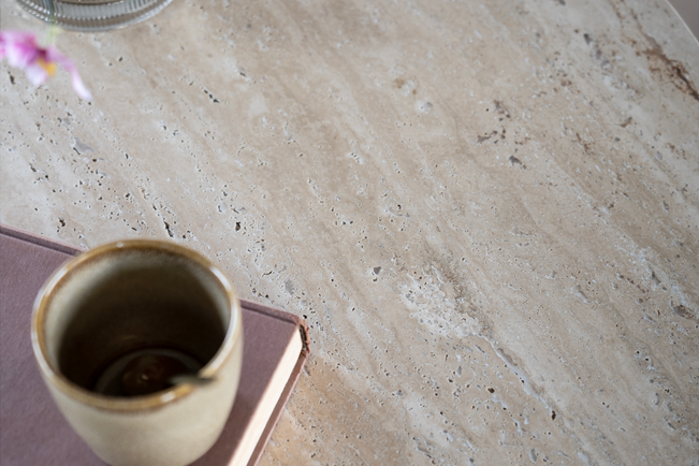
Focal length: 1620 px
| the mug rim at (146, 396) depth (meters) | 0.631 |
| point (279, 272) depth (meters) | 0.780 |
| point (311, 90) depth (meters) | 0.838 |
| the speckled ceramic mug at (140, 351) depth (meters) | 0.670 |
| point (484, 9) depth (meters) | 0.875 |
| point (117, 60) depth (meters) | 0.839 |
